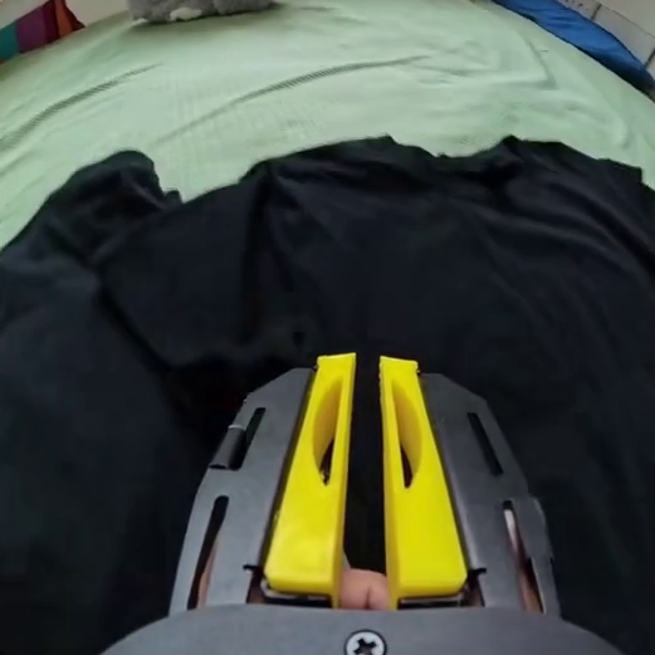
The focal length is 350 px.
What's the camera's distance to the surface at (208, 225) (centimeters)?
27.2 centimeters

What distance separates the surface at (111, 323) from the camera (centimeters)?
23.3 centimeters

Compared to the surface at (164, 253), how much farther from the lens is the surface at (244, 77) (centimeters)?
21.4 centimeters

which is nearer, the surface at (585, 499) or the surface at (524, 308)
the surface at (585, 499)

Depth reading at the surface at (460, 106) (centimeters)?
44.6 centimeters

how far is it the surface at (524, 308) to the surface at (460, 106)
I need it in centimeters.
35.1 centimeters

